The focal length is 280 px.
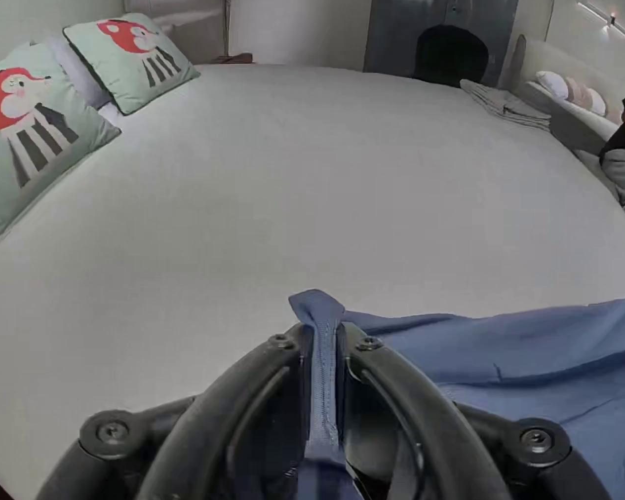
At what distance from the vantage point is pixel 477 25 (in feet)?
5.658

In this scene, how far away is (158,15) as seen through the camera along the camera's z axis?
1.129m

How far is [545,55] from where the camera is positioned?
1.590 metres

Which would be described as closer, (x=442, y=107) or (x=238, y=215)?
(x=238, y=215)

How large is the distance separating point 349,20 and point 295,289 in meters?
2.619

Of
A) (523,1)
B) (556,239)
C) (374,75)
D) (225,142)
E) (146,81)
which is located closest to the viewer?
(556,239)

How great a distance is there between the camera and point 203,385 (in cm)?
23.9

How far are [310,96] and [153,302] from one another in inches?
27.55

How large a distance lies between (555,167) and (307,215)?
0.725 metres

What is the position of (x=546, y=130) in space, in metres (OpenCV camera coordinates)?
(0.916, -0.436, 0.766)

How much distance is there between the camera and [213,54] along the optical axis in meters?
1.926

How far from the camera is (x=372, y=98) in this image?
2.490 feet

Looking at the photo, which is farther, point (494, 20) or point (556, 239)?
point (494, 20)

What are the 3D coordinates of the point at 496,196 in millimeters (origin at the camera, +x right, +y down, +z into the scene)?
(349, -93, 450)

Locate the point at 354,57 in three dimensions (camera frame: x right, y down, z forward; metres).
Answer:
(0.371, -1.771, 2.158)

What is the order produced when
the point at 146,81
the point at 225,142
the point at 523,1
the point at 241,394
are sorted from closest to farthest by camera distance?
the point at 241,394 < the point at 225,142 < the point at 146,81 < the point at 523,1

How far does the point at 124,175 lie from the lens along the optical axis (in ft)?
1.479

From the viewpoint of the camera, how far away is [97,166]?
1.542 feet

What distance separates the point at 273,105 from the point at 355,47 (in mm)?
2079

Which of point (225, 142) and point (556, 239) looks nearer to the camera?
point (556, 239)

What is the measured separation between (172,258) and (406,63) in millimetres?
2751

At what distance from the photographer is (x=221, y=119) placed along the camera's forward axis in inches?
24.09

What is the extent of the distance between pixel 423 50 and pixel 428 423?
78.52 inches
